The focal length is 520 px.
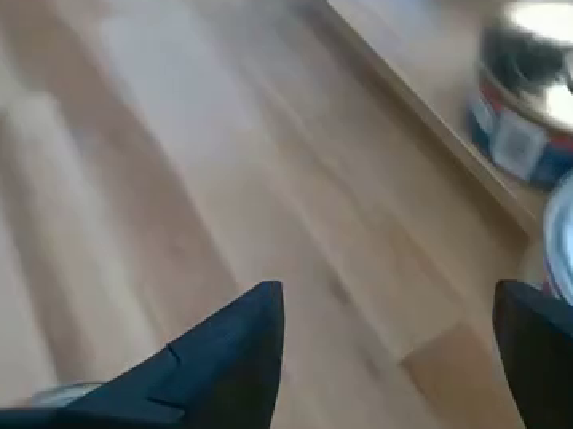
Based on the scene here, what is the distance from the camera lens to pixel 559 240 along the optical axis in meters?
0.168

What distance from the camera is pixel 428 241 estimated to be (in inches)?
10.23

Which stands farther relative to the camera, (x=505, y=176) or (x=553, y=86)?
(x=505, y=176)

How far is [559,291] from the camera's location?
161 millimetres

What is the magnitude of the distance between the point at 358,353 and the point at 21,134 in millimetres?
229

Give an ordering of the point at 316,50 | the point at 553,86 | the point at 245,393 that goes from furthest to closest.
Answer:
1. the point at 316,50
2. the point at 553,86
3. the point at 245,393

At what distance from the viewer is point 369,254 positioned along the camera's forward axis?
0.258 m

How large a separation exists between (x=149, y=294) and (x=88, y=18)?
21.7 centimetres

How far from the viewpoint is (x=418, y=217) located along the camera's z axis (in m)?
0.268

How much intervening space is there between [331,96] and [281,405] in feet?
0.599

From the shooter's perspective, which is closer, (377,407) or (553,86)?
(553,86)

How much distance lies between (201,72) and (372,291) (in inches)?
7.06

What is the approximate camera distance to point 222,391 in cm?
7.0

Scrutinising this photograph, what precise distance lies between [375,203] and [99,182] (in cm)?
15.0

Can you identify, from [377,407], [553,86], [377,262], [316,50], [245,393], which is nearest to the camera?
[245,393]

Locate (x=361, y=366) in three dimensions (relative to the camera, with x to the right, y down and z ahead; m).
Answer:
(0.034, 0.068, 0.229)

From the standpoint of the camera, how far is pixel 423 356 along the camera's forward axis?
0.751 ft

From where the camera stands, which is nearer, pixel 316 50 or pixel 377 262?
pixel 377 262

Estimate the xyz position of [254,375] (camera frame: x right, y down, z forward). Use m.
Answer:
(-0.005, 0.026, 0.084)

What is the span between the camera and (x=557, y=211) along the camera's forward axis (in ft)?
0.572

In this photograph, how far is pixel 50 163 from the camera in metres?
0.302

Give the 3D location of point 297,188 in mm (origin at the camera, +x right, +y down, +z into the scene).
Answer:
(7, -14, 282)

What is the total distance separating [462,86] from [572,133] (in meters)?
0.080
